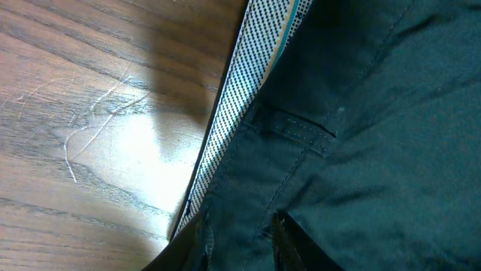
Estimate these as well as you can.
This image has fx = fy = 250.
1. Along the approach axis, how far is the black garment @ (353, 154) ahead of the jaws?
I'd say 5.3 cm.
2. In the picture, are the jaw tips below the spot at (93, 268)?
No.
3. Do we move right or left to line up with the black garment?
Easy: right.
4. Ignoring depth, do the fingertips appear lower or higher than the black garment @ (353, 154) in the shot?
The fingertips are lower in the shot.
